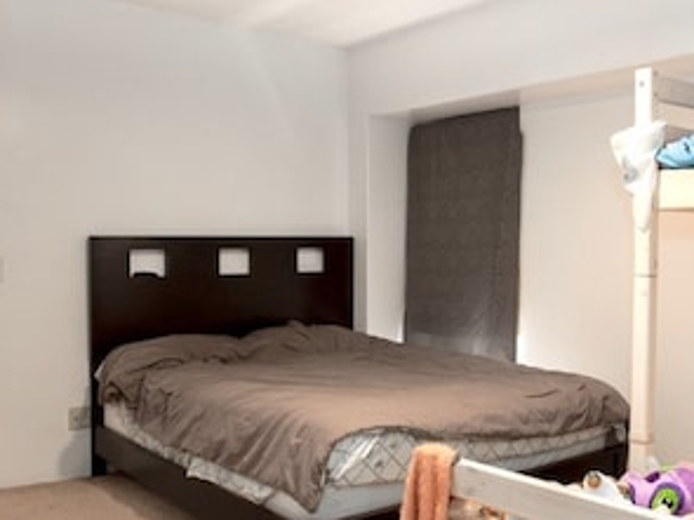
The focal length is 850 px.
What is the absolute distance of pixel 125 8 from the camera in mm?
4583

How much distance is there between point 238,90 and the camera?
4918mm

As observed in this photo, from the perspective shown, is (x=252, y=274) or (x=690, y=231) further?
(x=252, y=274)

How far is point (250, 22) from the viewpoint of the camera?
4.80 meters

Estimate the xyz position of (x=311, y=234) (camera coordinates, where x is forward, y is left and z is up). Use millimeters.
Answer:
(5169, 191, 152)

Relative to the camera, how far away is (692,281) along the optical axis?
11.4ft

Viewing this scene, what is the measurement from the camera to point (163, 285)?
459 cm

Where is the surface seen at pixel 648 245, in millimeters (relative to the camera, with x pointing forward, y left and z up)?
(2242, -830, 40)

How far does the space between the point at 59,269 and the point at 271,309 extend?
1088 mm

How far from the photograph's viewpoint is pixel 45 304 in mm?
4375

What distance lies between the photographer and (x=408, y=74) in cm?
477

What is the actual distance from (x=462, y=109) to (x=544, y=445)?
2.24 metres

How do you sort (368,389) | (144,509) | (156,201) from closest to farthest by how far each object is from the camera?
(368,389) → (144,509) → (156,201)

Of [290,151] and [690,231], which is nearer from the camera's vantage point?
[690,231]

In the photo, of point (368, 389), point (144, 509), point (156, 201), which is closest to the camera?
point (368, 389)

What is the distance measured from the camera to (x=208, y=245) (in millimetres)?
4699

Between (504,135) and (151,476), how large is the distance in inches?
94.1

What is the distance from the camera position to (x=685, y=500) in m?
1.73

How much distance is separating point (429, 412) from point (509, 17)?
2.15 metres

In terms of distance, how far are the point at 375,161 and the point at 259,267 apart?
932 millimetres

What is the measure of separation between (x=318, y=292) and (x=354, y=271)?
279mm

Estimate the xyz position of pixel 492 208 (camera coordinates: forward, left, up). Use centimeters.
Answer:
(453, -79, 28)
